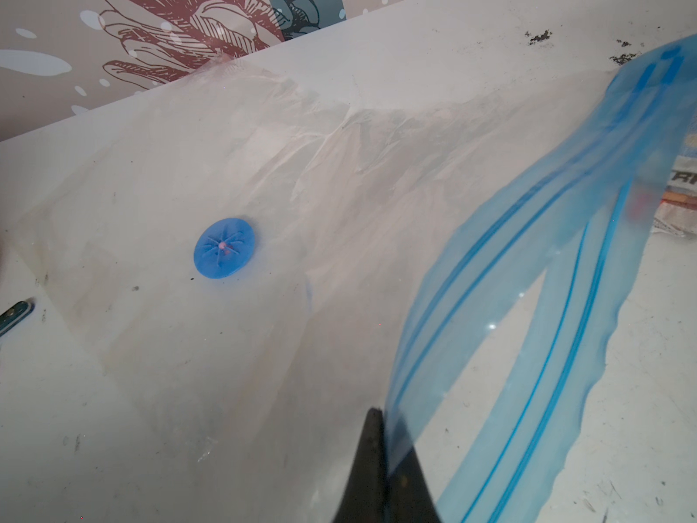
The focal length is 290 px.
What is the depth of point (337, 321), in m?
0.223
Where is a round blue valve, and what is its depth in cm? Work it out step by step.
Position in the image: (225, 244)
Edges: (196, 266), (252, 229)
Size in the image = √((252 - 196)² + (266 - 229)²) = 67 px
Actual size ≈ 5.6 cm
Depth = focal length × actual size / size in the image = 290 × 5.6 / 67 = 24.2 cm
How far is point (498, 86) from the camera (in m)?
0.298
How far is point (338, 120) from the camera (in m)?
0.306
